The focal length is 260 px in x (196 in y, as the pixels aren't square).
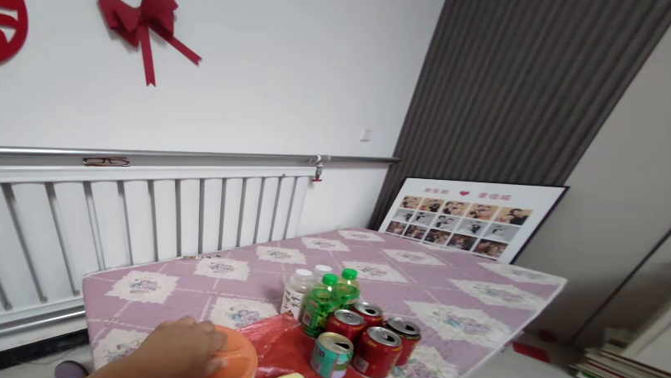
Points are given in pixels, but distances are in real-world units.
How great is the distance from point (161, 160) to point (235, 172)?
30.1 centimetres

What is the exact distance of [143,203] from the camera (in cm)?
74.3

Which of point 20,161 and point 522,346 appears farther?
point 522,346

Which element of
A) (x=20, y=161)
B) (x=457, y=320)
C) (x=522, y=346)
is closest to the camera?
(x=20, y=161)

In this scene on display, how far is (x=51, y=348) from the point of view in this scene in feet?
1.80

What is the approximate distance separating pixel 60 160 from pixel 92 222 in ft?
0.89

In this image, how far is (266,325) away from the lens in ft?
1.82

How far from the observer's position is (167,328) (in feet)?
0.74

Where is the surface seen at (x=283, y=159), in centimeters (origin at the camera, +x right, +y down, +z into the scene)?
(-22.0, -18.2, 123.5)

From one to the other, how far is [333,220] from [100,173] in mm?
1359

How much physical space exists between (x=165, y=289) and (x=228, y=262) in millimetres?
302

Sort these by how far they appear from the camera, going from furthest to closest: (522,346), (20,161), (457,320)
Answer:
(522,346)
(457,320)
(20,161)

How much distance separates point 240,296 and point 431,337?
0.47 m

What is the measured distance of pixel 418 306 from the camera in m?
0.86

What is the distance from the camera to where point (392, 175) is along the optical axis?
6.565ft

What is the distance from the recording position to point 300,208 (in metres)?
1.40

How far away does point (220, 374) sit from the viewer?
0.753 feet

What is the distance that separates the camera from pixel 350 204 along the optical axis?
1.83 m

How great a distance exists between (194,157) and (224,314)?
719mm

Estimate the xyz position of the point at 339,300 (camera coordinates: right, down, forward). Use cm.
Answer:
(2.1, 32.7, 60.3)

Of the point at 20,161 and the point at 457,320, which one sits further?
the point at 457,320

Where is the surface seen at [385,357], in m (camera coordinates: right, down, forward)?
(0.098, 0.404, 0.495)
